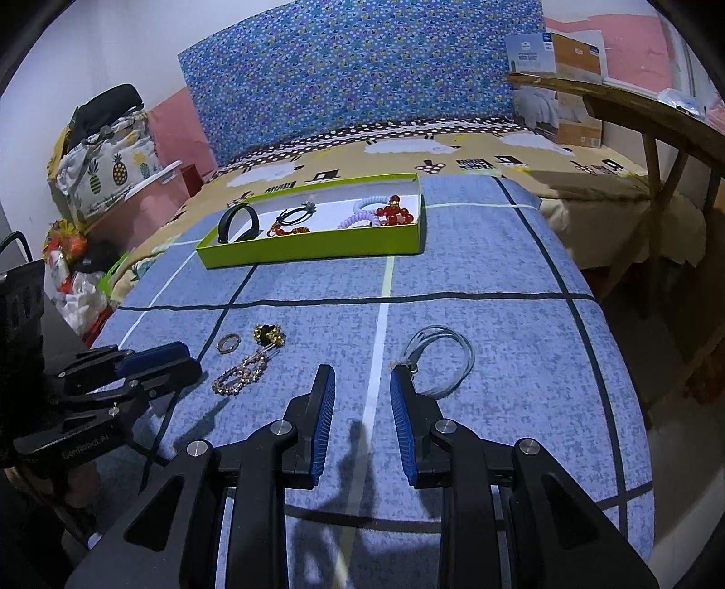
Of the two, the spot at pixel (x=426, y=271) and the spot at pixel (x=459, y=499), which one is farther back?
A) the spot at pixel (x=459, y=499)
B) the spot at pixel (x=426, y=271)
B
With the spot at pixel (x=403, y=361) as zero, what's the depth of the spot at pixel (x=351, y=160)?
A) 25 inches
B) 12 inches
A
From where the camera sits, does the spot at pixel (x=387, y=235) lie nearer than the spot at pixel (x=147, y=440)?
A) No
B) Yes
A
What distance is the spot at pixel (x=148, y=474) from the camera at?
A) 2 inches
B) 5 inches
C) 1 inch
B
